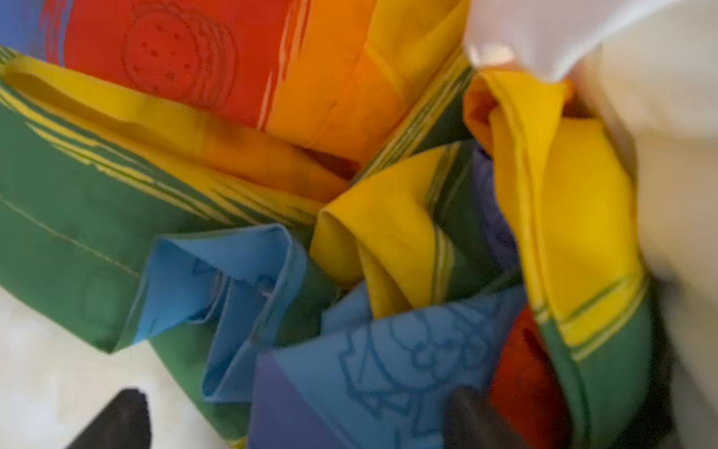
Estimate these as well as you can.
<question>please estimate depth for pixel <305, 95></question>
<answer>The depth is 121 mm.</answer>
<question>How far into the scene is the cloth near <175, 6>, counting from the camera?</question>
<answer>That's 108 mm.</answer>
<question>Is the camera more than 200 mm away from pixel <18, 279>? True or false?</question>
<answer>false</answer>
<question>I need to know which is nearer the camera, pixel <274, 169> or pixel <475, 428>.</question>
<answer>Pixel <475, 428>, by the look of it.</answer>
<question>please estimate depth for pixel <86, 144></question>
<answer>Maybe 110 mm.</answer>
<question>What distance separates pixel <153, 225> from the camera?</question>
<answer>Estimated at 116 mm.</answer>
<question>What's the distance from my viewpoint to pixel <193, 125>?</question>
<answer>About 121 mm.</answer>
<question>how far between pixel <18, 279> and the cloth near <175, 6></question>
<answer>My estimate is 81 mm.</answer>
